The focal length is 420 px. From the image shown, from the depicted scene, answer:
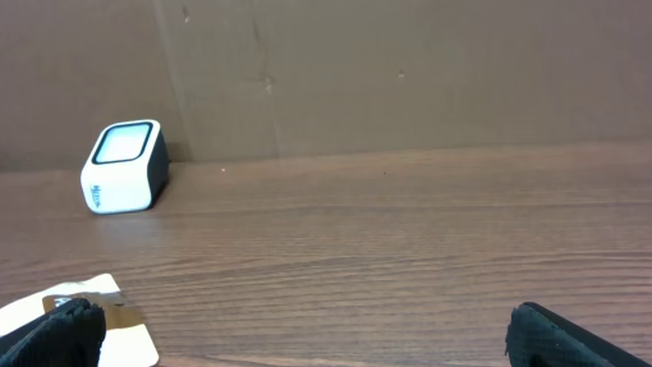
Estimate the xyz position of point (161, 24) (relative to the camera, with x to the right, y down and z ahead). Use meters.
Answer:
(-0.236, -0.228, 0.581)

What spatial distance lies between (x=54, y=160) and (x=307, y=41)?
0.505 metres

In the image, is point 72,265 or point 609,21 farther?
point 609,21

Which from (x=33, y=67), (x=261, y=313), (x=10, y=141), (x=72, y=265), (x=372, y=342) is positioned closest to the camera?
(x=372, y=342)

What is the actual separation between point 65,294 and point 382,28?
47.4 cm

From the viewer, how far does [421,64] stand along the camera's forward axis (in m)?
0.564

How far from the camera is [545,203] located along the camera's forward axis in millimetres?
457

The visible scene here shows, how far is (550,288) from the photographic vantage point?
0.347 metres

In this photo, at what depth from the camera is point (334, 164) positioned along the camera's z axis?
23.85 inches

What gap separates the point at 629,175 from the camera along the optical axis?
49.0 cm

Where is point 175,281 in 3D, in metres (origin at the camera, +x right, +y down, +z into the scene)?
(-0.148, 0.097, 0.405)

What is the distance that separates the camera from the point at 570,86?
55.4 centimetres

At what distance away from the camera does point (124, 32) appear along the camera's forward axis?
1.944 ft

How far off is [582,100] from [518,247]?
0.288 m

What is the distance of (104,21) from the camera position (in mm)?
588

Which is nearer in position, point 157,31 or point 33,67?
point 157,31

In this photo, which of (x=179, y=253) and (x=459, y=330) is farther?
(x=179, y=253)

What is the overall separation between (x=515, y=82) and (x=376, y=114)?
0.191 m

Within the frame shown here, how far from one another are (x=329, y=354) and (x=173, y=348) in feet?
0.413

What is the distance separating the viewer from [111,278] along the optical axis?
41.7cm

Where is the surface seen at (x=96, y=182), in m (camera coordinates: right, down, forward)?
(-0.293, -0.002, 0.519)

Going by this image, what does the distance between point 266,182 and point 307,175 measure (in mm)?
58

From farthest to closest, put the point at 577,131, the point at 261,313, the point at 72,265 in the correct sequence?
the point at 577,131
the point at 72,265
the point at 261,313
